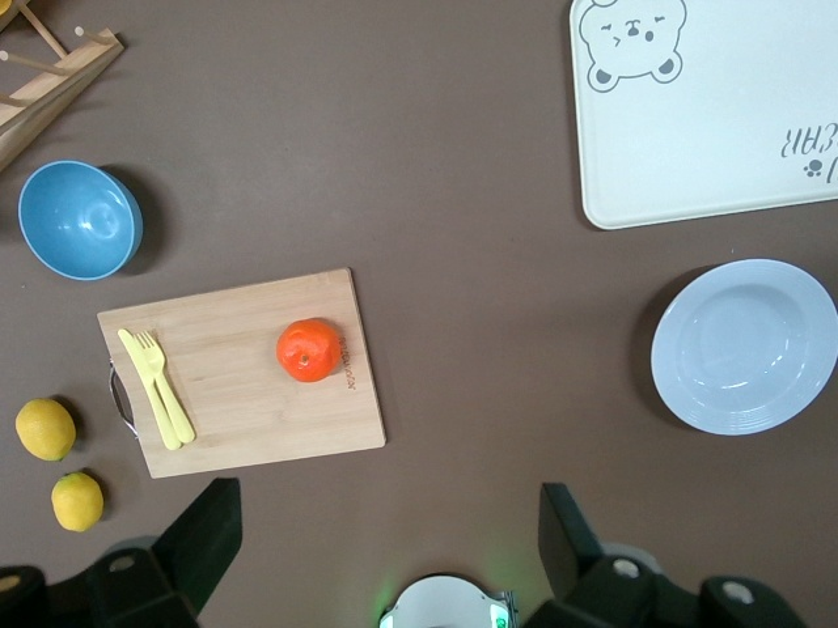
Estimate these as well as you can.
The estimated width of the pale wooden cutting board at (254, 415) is 32.3 cm.
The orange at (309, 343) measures 7.3 cm across.
